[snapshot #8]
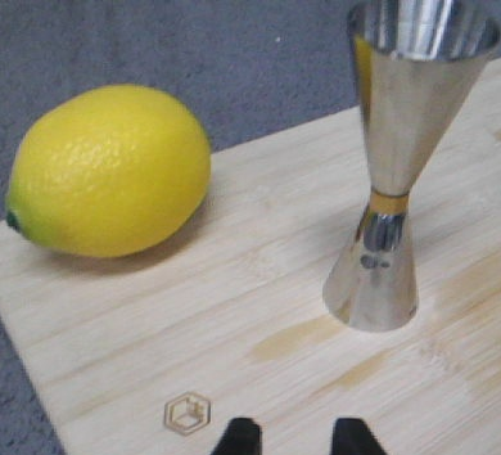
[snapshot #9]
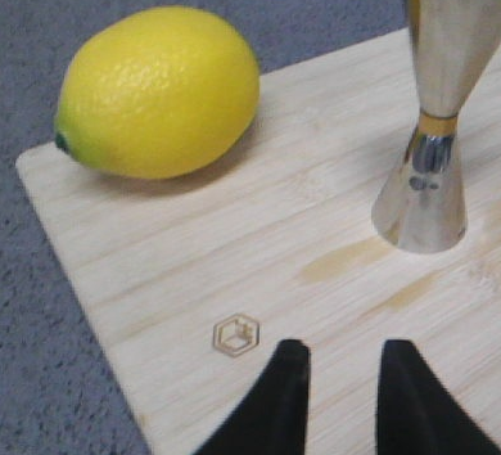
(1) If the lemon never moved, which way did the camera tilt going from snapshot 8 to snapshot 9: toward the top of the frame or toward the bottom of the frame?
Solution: toward the bottom of the frame
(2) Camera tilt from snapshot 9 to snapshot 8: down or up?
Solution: up
